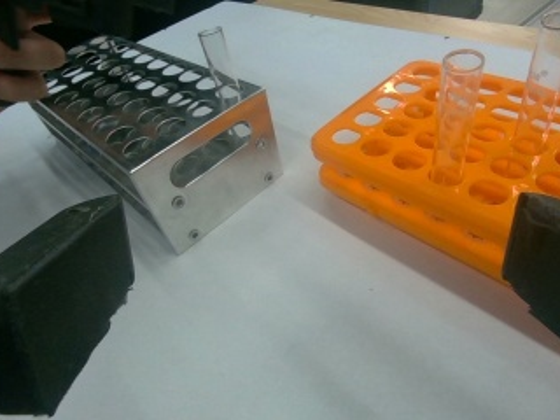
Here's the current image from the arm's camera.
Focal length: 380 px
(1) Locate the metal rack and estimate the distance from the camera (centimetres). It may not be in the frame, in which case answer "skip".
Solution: [182, 132], 22.5cm
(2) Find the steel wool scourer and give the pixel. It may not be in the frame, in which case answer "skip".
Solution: skip
